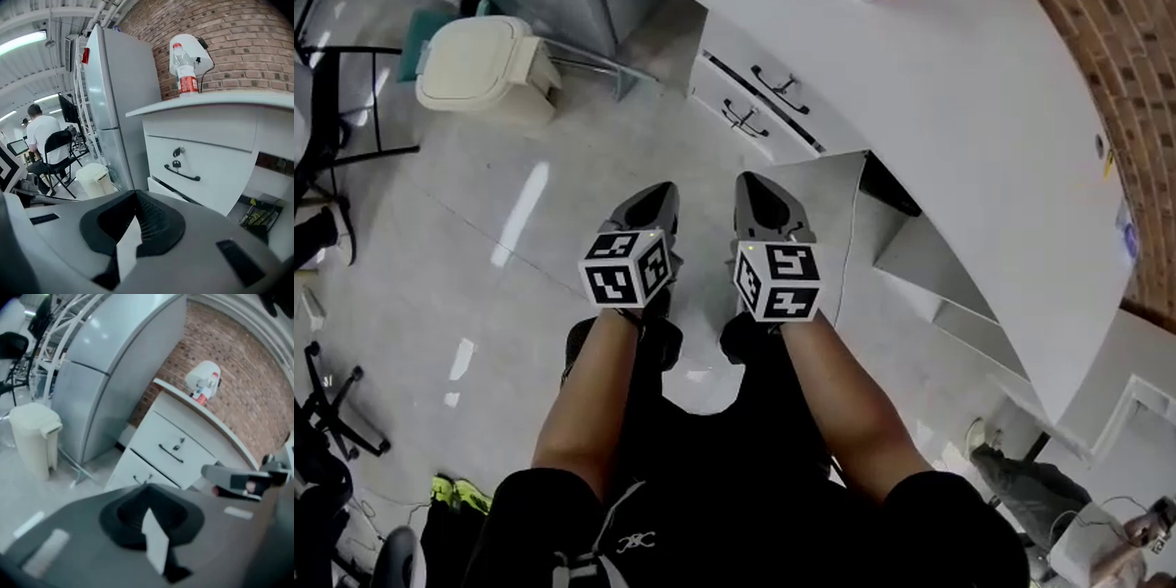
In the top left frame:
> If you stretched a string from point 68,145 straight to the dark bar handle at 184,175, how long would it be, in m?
About 1.292 meters.
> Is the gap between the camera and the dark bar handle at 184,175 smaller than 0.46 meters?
Yes.
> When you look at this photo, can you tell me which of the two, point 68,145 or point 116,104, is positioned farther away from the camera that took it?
Point 68,145, it's more distant.
